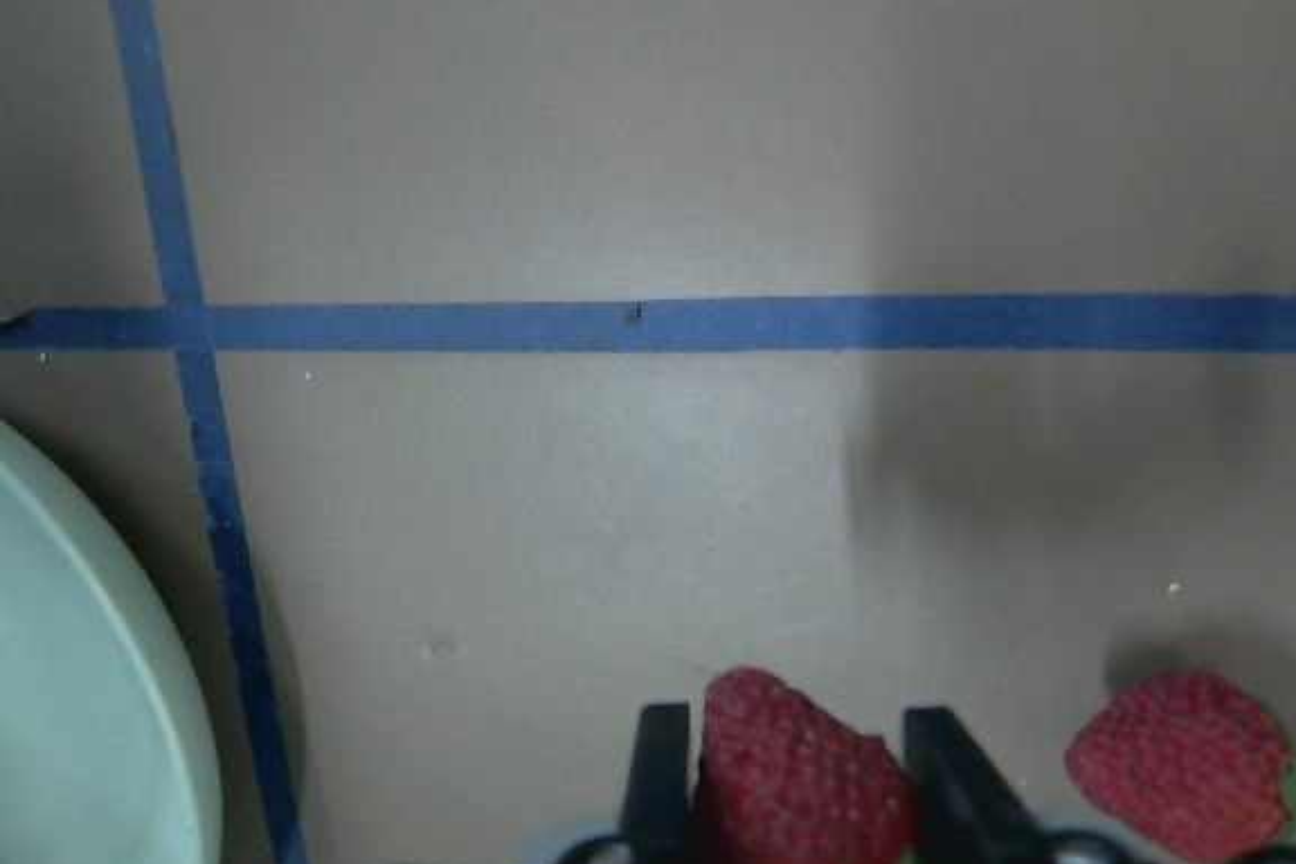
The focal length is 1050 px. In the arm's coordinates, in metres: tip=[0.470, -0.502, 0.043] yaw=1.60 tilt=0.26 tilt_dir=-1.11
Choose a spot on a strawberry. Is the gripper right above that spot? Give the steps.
Strawberry: pixel (1186, 759)
Going straight down, the gripper lands at: (843, 639)
Offset right in the picture ≈ 0.058 m
Offset up in the picture ≈ -0.005 m
Picture right, in the arm's axes = (cos(yaw), sin(yaw)) = (cos(1.60), sin(1.60)) = (-0.029, 1.000)
Picture up, in the arm's axes = (-sin(yaw), cos(yaw)) = (-1.000, -0.029)
Move = offset right · picture right + offset up · picture up = 0.058 · (-0.029, 1.000) + (-0.005) · (-1.000, -0.029) = (0.003, 0.058) m
Goal = tip + move = (0.470, -0.502) + (0.003, 0.058) = (0.473, -0.444) m
Length of the move = √(0.003² + 0.058²) = 0.058 m
Lined up (within 0.02 m)? 0.058 ≥ 0.02, so no
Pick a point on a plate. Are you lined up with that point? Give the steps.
Plate: pixel (106, 743)
Going straight down, the gripper lands at: (843, 639)
Offset right in the picture ≈ -0.176 m
Offset up in the picture ≈ -0.041 m
Picture right, in the arm's axes = (cos(yaw), sin(yaw)) = (cos(1.60), sin(1.60)) = (-0.029, 1.000)
Picture up, in the arm's axes = (-sin(yaw), cos(yaw)) = (-1.000, -0.029)
Move = offset right · picture right + offset up · picture up = -0.176 · (-0.029, 1.000) + (-0.041) · (-1.000, -0.029) = (0.046, -0.175) m
Goal = tip + move = (0.470, -0.502) + (0.046, -0.175) = (0.516, -0.677) m
Length of the move = √(0.046² + (-0.175)²) = 0.181 m
Lined up (within 0.02 m)? 0.181 ≥ 0.02, so no
